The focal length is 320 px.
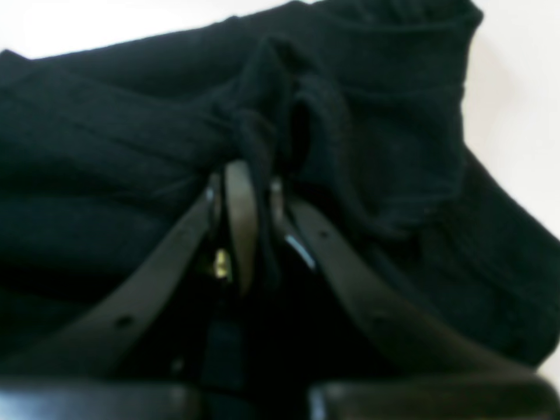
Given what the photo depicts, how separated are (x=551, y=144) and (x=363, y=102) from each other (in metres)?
0.08

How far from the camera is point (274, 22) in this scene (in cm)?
13.1

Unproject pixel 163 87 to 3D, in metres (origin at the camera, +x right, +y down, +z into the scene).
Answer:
(-0.049, -0.052, 0.132)

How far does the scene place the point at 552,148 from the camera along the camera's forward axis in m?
0.14

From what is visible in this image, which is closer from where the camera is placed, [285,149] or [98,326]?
[98,326]

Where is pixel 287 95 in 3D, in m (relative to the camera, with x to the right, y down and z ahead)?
(0.003, -0.042, 0.119)

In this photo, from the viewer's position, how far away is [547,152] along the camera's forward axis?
135 millimetres

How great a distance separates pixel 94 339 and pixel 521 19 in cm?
19.5

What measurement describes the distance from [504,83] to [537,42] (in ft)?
0.08

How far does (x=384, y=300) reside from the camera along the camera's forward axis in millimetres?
63

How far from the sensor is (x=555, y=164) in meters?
0.13

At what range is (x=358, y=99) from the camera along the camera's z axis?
5.04 inches

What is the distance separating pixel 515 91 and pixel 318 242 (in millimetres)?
122

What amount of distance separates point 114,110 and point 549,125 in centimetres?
17.9

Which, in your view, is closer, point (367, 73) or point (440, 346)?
point (440, 346)

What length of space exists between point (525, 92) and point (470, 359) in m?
0.14

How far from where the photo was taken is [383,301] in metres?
0.06

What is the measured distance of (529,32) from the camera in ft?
0.47

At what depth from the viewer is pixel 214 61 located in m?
0.13

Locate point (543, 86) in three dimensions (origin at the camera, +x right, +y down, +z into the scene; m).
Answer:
(0.109, -0.051, 0.140)
